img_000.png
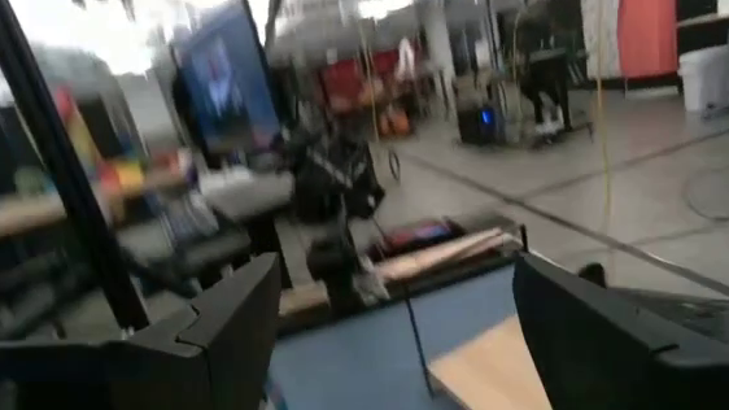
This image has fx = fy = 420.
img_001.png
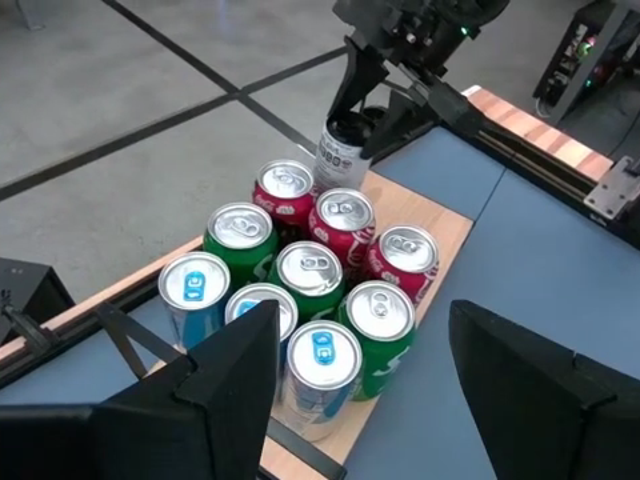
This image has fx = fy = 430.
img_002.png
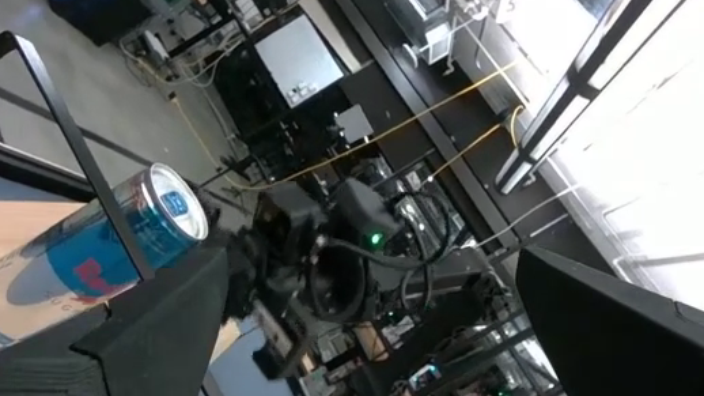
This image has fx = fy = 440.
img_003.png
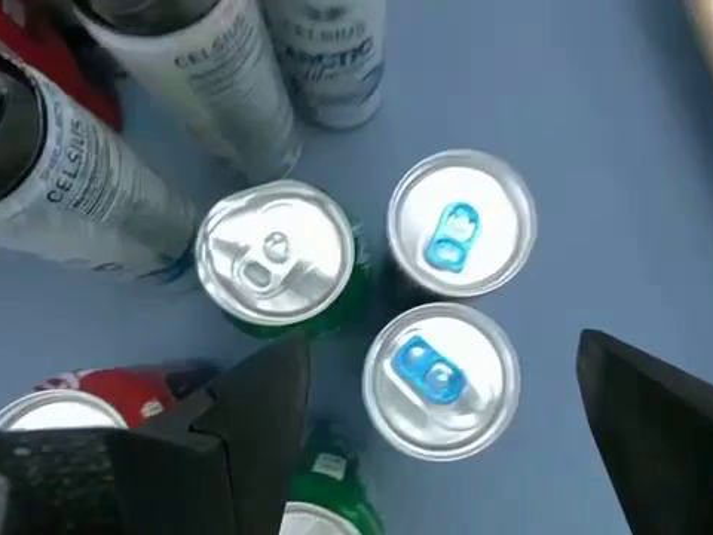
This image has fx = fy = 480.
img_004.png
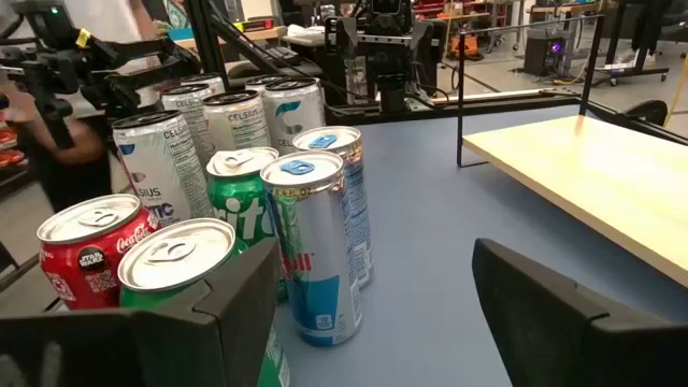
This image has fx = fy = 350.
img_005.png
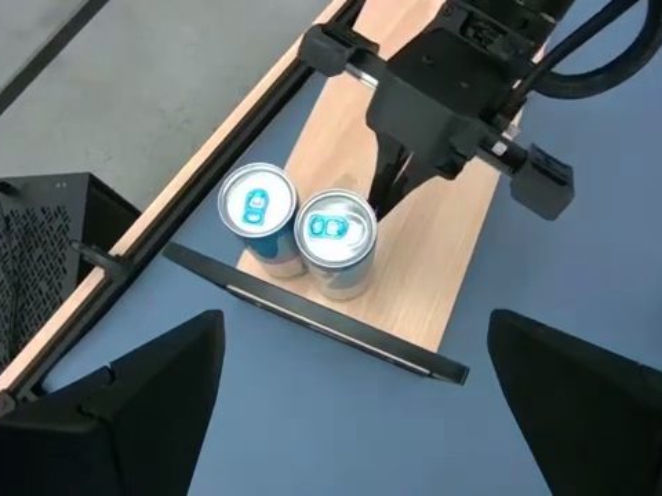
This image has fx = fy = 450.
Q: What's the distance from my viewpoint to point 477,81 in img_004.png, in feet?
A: 11.9
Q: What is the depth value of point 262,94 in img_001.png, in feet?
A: 7.0
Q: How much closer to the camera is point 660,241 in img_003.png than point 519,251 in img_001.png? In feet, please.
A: 1.1
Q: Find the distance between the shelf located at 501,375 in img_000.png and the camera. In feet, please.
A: 1.7
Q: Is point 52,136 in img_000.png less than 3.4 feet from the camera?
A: Yes
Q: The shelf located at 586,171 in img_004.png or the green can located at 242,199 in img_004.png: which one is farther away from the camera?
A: shelf
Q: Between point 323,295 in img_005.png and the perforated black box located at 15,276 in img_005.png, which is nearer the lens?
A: point 323,295 in img_005.png
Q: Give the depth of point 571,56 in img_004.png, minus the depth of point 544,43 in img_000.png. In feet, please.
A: -3.1
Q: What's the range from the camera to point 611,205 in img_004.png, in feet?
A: 1.0
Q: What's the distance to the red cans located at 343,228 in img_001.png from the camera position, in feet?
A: 1.3
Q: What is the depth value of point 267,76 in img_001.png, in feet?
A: 7.3
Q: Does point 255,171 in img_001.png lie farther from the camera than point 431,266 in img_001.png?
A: Yes
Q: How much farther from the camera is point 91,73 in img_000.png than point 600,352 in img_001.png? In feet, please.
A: 9.1
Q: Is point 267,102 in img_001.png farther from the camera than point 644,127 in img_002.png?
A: No
